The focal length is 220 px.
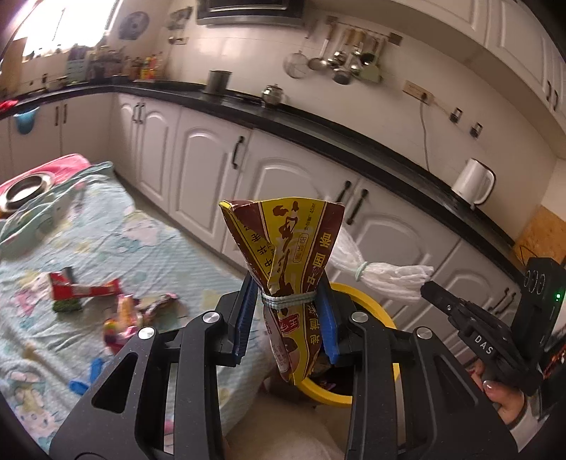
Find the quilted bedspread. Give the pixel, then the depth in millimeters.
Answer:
(123,233), 304 millimeters

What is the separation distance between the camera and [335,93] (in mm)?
1004

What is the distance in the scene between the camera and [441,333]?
661 mm

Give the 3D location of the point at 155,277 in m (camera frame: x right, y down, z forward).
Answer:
(-0.186, 0.076, 0.273)

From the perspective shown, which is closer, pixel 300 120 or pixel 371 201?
pixel 371 201

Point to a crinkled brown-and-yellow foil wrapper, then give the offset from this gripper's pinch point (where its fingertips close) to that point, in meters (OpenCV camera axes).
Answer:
[288, 247], offset (0.003, -0.025, -0.035)

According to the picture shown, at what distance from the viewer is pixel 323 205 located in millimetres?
99

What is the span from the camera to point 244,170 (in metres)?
0.767

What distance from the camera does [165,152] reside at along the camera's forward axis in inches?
36.33

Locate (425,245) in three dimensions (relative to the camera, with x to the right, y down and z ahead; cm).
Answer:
(45.5, 6.4, 58.6)

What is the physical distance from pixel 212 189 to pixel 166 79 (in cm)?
142.8

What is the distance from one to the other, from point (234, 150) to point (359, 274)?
26.49 inches

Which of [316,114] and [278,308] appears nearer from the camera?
[278,308]

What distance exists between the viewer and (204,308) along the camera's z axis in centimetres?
26.7

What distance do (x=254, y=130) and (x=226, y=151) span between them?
14.7cm

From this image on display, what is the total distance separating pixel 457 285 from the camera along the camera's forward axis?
57.0 cm

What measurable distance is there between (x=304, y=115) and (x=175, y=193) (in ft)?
2.667

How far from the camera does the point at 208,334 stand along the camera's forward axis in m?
0.069

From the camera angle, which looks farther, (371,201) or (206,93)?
(206,93)
